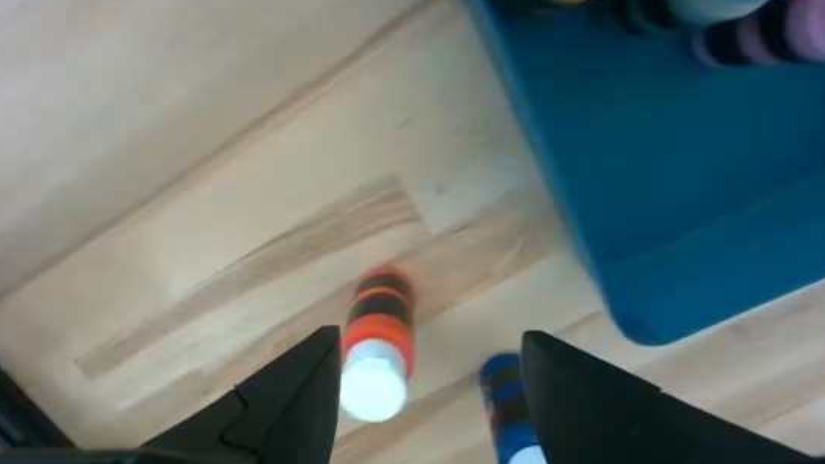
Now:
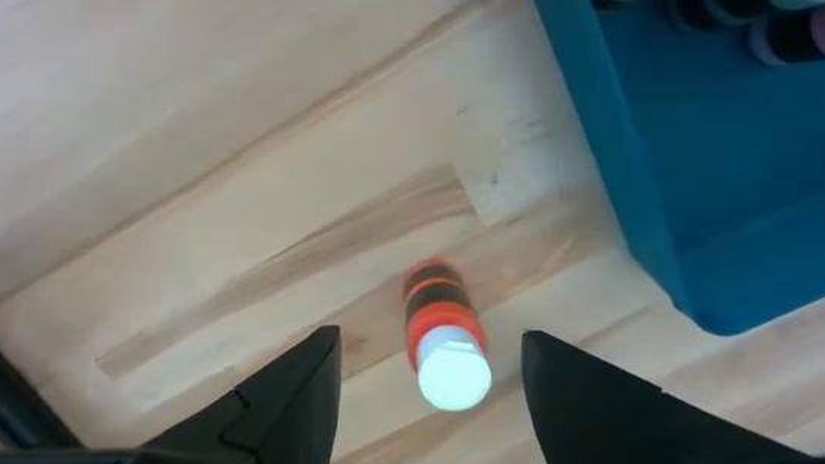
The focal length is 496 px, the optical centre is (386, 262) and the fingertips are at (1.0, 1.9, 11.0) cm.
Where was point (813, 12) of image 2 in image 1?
[738, 23]
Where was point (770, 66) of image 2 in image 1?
[715, 71]
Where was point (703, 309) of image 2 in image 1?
[631, 320]
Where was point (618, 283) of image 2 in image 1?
[568, 287]
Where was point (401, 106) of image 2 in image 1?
[346, 118]
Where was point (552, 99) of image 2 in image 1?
[496, 107]
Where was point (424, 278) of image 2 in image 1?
[368, 288]
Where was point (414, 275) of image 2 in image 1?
[364, 282]
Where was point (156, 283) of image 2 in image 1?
[125, 290]
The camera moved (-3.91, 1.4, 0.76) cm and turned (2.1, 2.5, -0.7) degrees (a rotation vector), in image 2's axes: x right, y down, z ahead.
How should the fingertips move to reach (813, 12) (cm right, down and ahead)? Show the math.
Same point in image 1: (738, 23)
Lens distortion: small
Corrected for the turn = (738, 23) rotated by (-2.1, -2.5, 0.7) degrees = (704, 55)
Shift in x = 704 − 813 = -109 px
Pixels from centre = 704 − 386 = 318 px
Depth = (focal length × move right − pixels from centre × move ahead) / shift = (496 × (-3.91) − 318 × 0.76) / (-109) = (-1939.36 − 241.68) / (-109) = -2181.04 / (-109) = 20.0 cm
Right of the camera ≈ 17.4 cm
Down from the camera ≈ -10.2 cm
From the fingertips = (right, down, depth) − fingertips = (17.4, -10.2, 20.0) − (1.0, 1.9, 11.0) = (16.4, -12.1, 9.0) cm
Between the fingers? no
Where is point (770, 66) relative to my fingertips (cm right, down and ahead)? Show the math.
Same point in image 1: (715, 71)
Lens distortion: small
Corrected for the turn = (715, 71) rotated by (-2.1, -2.5, 0.7) degrees = (683, 100)
Shift in x = 683 − 770 = -87 px
Pixels from centre = 683 − 386 = 297 px
Depth = (focal length × move right − pixels from centre × move ahead) / shift = (496 × (-3.91) − 297 × 0.76) / (-87) = (-1939.36 − 225.72) / (-87) = -2165.08 / (-87) = 24.9 cm
Right of the camera ≈ 19.6 cm
Down from the camera ≈ -10.0 cm
From the fingertips = (right, down, depth) − fingertips = (19.6, -10.0, 24.9) − (1.0, 1.9, 11.0) = (18.6, -11.9, 13.9) cm
Between the fingers? no
